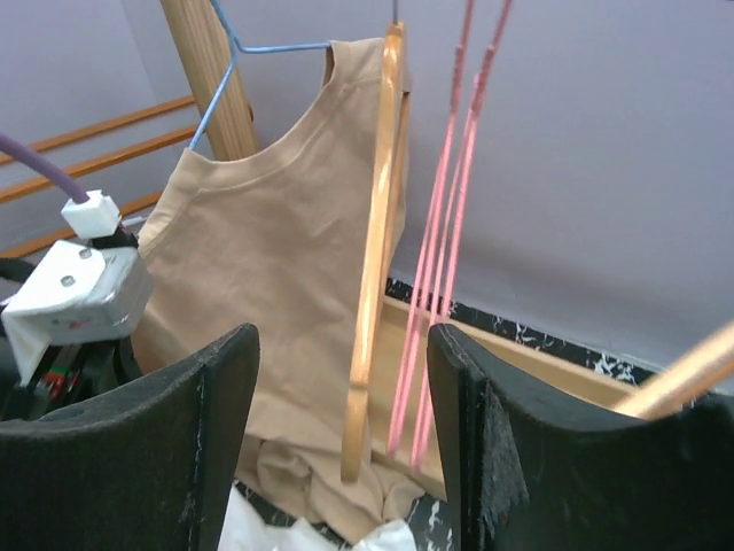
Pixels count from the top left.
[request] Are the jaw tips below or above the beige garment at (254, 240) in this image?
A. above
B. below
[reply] B
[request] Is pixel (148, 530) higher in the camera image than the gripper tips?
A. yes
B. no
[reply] B
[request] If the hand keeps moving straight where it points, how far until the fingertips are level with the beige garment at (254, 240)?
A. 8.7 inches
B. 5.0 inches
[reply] A
